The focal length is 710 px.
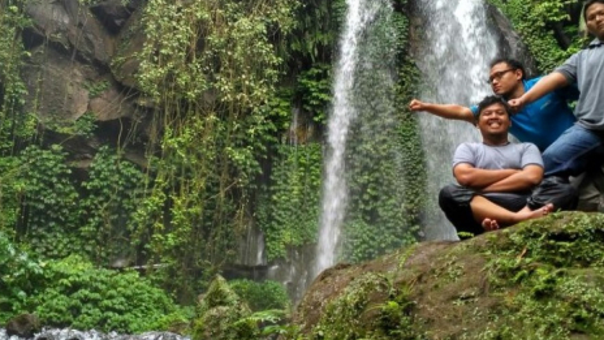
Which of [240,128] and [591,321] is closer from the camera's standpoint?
[591,321]

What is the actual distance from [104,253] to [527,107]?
971 cm

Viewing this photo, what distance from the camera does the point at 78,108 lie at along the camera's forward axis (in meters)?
13.3

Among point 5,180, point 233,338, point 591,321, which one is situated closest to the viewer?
point 591,321

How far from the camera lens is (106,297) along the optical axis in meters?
10.7

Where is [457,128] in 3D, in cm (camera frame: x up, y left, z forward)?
(78, -288, 1339)

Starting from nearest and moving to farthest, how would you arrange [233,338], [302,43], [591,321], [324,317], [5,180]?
[591,321]
[324,317]
[233,338]
[5,180]
[302,43]

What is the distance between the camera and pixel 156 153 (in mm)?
13267

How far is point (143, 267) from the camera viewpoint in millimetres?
12383

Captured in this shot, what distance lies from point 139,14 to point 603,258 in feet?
40.0

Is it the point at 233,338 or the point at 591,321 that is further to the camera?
the point at 233,338

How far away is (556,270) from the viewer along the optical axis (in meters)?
3.00

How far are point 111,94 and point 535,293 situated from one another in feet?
38.4

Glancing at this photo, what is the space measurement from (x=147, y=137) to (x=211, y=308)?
594cm

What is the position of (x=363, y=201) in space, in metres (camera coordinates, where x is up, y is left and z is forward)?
(-0.57, -1.13, 13.25)

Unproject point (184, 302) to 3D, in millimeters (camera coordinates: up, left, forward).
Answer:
(-2304, 2046, 12310)

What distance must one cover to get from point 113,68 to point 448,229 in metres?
6.95

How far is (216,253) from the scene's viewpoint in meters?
12.8

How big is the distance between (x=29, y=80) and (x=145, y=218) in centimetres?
364

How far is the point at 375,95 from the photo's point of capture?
13840mm

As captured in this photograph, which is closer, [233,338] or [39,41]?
[233,338]

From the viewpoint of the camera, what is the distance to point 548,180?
3.82 meters

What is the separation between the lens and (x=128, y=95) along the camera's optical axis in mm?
13430
